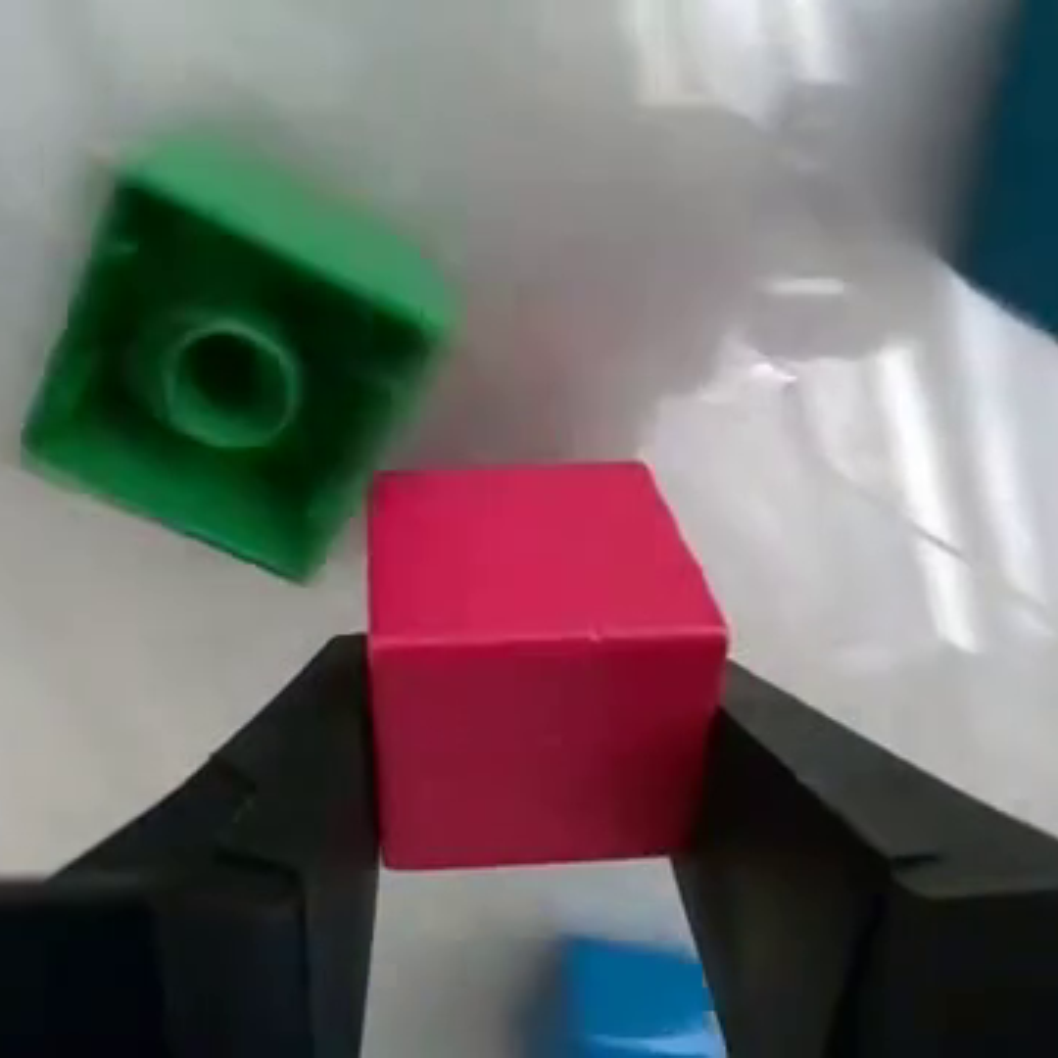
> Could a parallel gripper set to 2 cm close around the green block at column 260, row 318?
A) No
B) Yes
A
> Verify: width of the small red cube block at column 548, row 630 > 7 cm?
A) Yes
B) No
B
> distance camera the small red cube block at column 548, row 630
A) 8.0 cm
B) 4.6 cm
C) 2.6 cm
A
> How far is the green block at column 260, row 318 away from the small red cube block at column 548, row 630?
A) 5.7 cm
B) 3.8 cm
B
